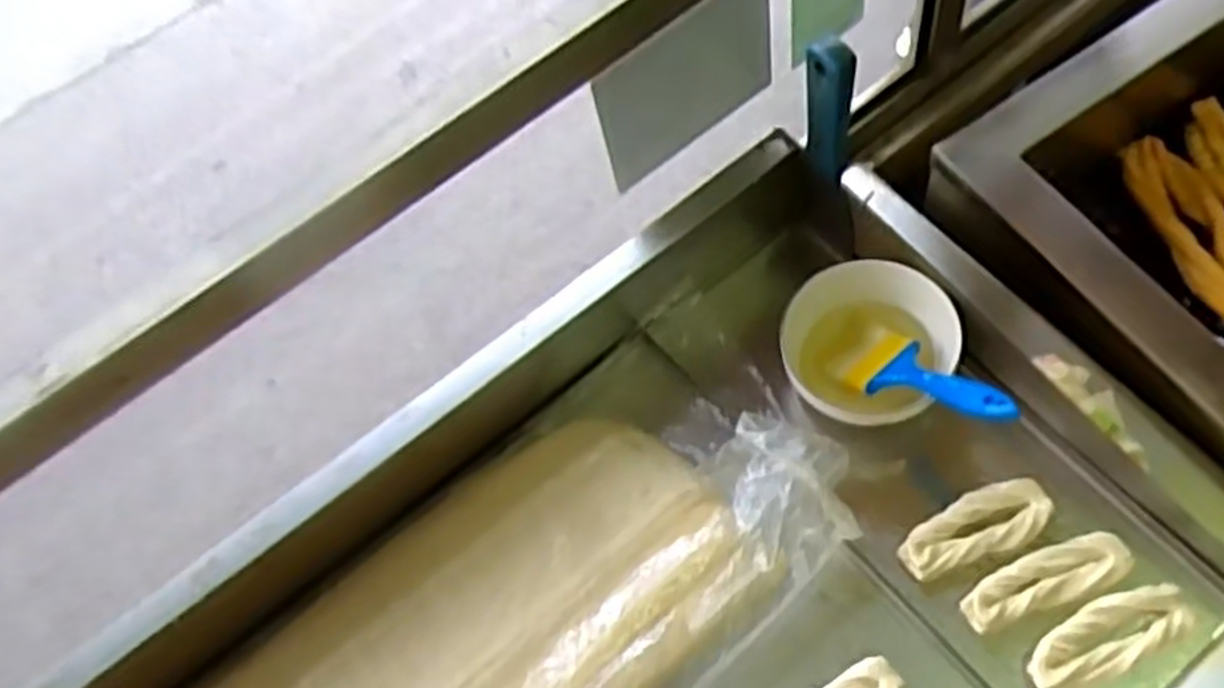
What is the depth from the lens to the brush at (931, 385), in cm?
68.3
